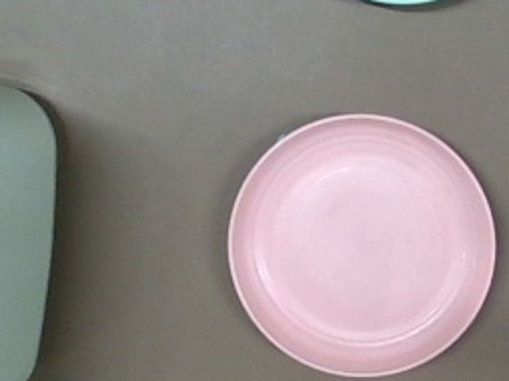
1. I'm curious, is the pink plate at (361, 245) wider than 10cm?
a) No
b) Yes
b
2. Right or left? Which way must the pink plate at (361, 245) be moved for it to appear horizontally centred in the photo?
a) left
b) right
a
